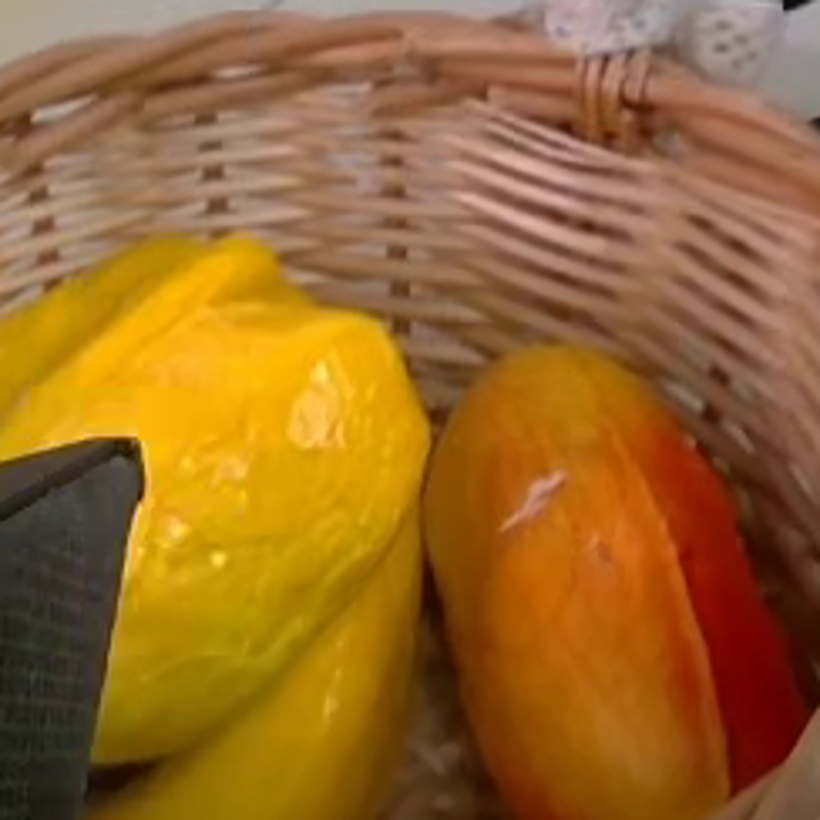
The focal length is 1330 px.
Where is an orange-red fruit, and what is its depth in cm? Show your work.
Position in the image: (603, 609)
Opposite edges: (452, 660), (745, 543)
Size in pixels = √((745 - 452)² + (660 - 543)²) = 315 px
Actual size ≈ 4.8 cm
Depth = focal length · actual size / size in pixels = 1330 · 4.8 / 315 = 20.3 cm
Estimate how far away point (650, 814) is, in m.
0.173
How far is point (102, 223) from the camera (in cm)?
24.5
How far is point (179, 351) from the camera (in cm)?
18.3
